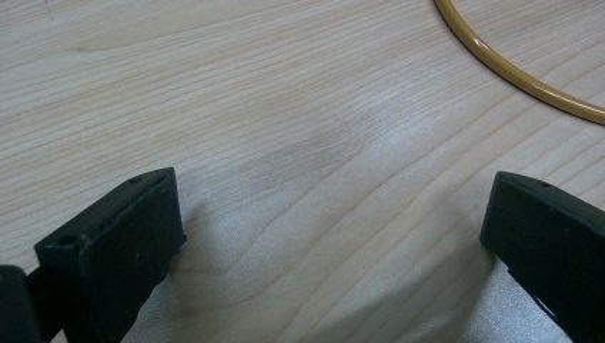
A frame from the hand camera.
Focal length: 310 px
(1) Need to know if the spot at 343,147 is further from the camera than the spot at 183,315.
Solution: yes
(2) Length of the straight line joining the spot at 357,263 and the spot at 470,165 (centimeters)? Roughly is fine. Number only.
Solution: 5
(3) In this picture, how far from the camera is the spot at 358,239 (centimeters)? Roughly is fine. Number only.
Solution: 10
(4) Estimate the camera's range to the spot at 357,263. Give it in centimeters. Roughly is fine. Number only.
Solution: 9
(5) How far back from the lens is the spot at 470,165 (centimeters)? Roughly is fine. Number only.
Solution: 11
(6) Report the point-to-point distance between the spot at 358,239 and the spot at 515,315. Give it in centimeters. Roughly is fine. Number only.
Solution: 5
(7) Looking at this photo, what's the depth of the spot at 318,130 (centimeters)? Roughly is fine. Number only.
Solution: 11
